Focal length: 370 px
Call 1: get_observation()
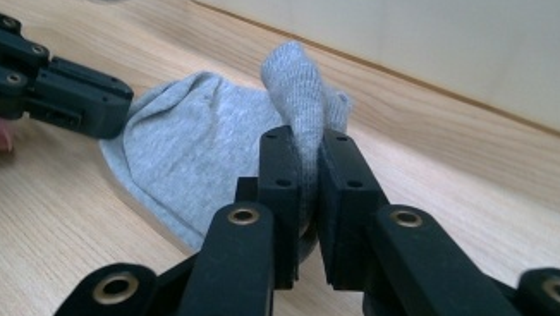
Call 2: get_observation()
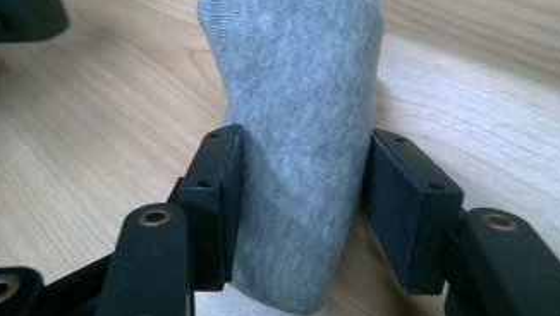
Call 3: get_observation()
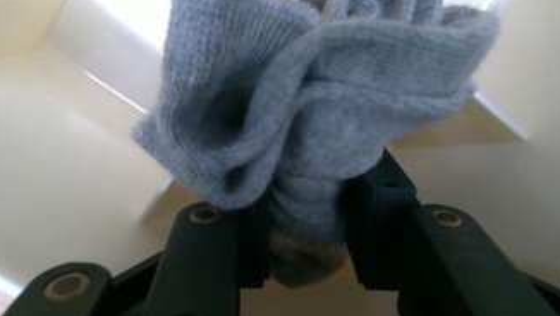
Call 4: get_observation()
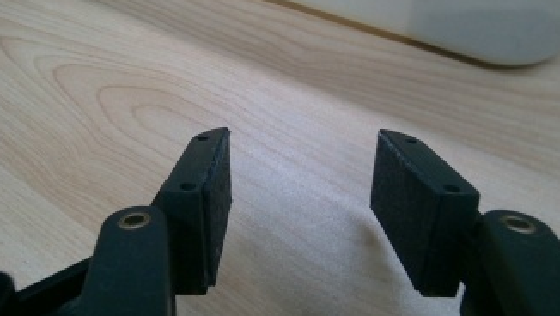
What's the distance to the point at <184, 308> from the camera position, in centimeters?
From where the picture was taken, the point at <184, 308> is about 10.6 cm away.
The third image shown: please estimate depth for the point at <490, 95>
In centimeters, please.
Relative to the camera, the point at <490, 95> sits at a depth of 10.2 cm.
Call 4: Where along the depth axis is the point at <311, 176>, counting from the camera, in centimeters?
From the lens, the point at <311, 176> is about 12.6 cm away.
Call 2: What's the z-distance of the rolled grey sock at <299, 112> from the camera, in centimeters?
The range from the camera to the rolled grey sock at <299, 112> is 8.3 cm.
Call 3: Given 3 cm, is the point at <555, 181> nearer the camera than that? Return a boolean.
false
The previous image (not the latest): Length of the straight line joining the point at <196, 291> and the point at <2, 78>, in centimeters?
A straight line from the point at <196, 291> to the point at <2, 78> would be 8.3 cm long.
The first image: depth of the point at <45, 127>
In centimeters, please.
The point at <45, 127> is at a depth of 20.9 cm.
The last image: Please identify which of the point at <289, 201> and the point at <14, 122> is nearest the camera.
Between the point at <289, 201> and the point at <14, 122>, the one more in the foreground is the point at <289, 201>.
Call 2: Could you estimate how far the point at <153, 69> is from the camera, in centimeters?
The distance from the camera to the point at <153, 69> is 15.8 cm.
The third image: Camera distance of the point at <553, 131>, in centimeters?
The range from the camera to the point at <553, 131> is 7.8 cm.
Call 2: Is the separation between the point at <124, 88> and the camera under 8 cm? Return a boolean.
false
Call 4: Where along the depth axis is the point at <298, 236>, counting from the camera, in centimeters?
From where the picture was taken, the point at <298, 236> is about 11.5 cm away.
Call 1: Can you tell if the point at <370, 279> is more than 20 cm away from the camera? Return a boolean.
false
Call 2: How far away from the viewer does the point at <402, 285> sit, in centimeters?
The camera is separated from the point at <402, 285> by 7.4 cm.
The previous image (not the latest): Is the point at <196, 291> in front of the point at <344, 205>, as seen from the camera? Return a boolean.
true
